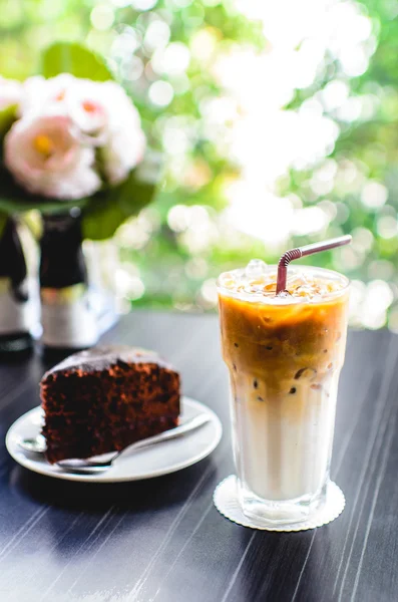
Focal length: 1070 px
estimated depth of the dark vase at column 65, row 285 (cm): 97.5
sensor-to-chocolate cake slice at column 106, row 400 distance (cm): 77.2
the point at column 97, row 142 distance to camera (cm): 92.5
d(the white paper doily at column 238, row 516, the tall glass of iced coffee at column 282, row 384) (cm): 9.3
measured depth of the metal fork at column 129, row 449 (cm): 76.3
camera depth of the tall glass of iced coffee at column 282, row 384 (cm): 67.7
